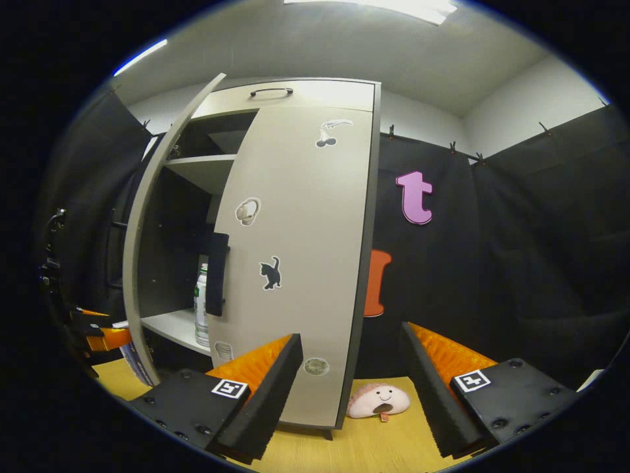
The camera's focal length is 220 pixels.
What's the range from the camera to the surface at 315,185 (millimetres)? Approximately 331 mm.
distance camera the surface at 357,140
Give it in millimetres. I'd say 344 mm.
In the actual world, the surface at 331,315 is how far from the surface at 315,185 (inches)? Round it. Around 9 in, point to point.
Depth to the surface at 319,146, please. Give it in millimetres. That's 345 mm.
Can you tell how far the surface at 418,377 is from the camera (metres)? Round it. About 0.08 m from the camera.
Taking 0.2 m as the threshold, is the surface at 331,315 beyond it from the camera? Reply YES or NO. YES
